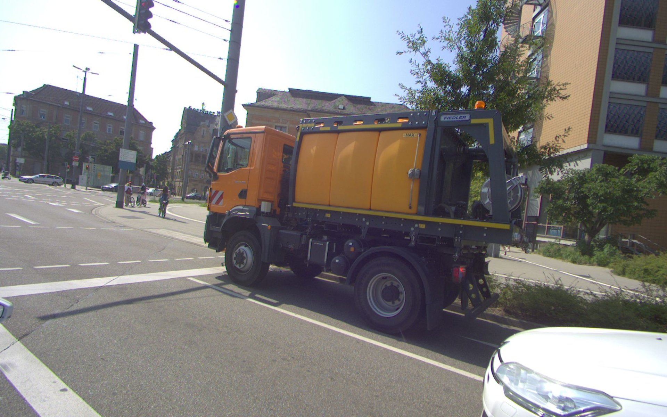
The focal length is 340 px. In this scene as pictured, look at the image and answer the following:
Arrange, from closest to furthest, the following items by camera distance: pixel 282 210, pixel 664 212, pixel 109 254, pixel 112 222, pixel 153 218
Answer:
pixel 282 210 → pixel 109 254 → pixel 112 222 → pixel 153 218 → pixel 664 212

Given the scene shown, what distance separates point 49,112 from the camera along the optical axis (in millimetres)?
71662

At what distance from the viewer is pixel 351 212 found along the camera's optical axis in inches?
207

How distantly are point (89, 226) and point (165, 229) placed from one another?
2.71 meters

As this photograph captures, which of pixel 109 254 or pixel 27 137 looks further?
pixel 27 137

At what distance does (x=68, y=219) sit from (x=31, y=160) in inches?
3038

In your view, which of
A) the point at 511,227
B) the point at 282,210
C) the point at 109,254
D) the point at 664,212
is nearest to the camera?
the point at 511,227

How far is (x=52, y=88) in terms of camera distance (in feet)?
244

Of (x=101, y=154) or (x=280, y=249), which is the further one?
(x=101, y=154)

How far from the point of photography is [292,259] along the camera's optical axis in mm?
7113

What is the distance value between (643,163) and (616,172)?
1610 millimetres

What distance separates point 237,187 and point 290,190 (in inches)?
40.7

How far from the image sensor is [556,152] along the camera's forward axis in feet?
21.1

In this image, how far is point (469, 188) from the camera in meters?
6.42

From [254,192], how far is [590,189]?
72.7ft

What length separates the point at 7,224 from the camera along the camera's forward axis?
10422mm

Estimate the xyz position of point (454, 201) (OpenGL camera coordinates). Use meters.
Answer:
(2.23, 0.30, -6.38)

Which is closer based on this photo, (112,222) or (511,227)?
(511,227)

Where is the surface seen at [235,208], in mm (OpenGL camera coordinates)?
(-1957, 176, -6727)

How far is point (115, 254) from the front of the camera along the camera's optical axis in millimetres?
7919

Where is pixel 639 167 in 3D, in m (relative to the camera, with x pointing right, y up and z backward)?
(18.08, 2.89, -20.38)

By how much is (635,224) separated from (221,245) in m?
23.1

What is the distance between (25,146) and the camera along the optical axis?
216ft
